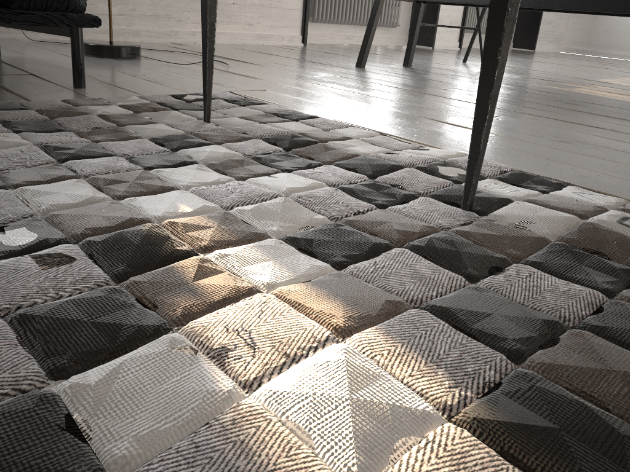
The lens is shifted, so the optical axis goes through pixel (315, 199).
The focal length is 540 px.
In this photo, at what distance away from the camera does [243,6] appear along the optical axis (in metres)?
3.87

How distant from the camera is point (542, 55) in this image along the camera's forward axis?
6.34m

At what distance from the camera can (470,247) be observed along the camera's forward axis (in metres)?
0.67

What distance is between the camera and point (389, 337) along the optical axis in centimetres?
46

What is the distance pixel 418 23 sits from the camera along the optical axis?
3.14m

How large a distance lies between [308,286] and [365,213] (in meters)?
0.24

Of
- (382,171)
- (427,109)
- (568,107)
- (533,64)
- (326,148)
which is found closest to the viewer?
(382,171)

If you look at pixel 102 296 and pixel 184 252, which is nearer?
pixel 102 296

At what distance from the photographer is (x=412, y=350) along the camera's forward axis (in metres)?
0.45

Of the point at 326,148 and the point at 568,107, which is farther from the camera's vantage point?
the point at 568,107

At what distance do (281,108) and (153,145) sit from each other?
0.52 meters

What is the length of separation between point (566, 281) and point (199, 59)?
93.4 inches

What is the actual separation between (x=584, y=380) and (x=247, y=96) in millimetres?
1471

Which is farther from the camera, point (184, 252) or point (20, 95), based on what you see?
point (20, 95)

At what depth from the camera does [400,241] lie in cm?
67

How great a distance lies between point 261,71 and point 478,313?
81.7 inches

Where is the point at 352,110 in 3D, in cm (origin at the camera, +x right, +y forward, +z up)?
(12, 166, 27)

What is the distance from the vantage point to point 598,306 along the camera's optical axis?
1.83 ft

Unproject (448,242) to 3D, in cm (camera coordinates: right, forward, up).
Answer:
(17, 68, -5)

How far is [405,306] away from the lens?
1.71 ft

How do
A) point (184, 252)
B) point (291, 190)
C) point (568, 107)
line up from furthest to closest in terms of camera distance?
point (568, 107)
point (291, 190)
point (184, 252)

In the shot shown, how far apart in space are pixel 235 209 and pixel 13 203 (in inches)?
11.1

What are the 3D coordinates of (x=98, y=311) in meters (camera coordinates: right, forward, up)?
(-0.19, 0.48, -0.10)
